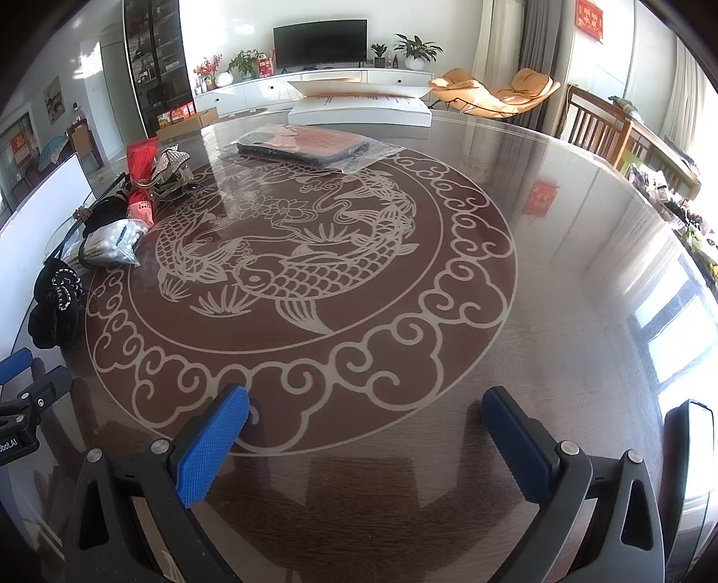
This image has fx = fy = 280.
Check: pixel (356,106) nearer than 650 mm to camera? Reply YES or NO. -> YES
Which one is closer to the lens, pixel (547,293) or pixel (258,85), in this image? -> pixel (547,293)
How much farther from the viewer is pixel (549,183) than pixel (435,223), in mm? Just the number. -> 65
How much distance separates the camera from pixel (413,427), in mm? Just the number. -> 108
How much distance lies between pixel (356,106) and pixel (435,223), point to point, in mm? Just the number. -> 262
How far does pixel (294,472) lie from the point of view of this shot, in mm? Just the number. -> 96
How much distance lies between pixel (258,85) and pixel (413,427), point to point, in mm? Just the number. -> 3045
